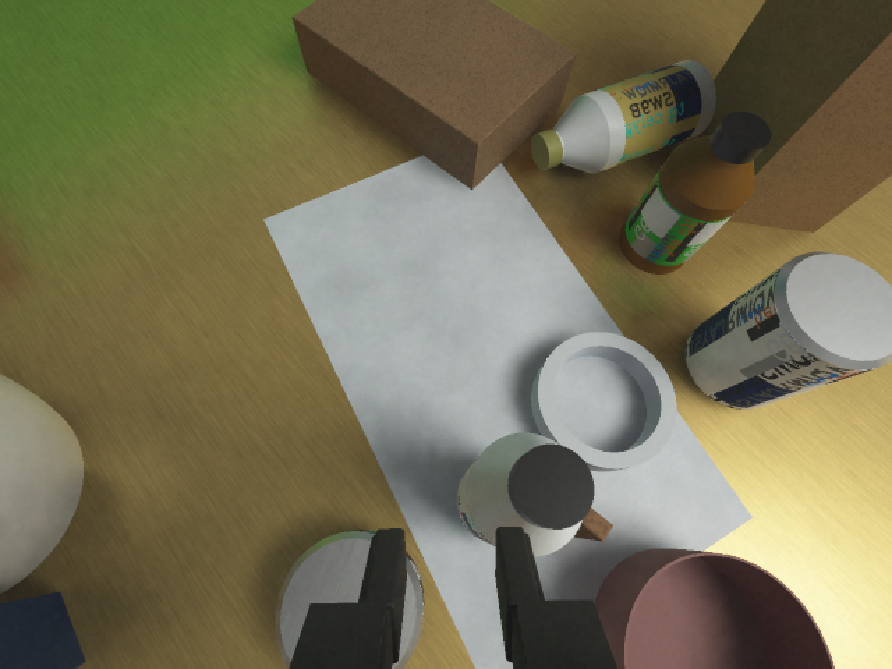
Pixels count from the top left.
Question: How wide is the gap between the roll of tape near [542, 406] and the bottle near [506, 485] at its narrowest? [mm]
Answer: 27

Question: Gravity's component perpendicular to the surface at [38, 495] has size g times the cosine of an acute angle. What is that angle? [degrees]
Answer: 84

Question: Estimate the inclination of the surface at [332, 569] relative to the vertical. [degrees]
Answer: 90

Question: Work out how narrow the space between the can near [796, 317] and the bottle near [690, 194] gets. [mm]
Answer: 49

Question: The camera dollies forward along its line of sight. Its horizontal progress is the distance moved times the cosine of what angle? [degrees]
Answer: 69

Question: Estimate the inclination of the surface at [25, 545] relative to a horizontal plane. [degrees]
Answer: 81

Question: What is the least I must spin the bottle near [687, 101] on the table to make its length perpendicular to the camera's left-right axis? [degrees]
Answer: 61

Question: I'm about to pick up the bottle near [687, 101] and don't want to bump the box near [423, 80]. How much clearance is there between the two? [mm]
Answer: 18

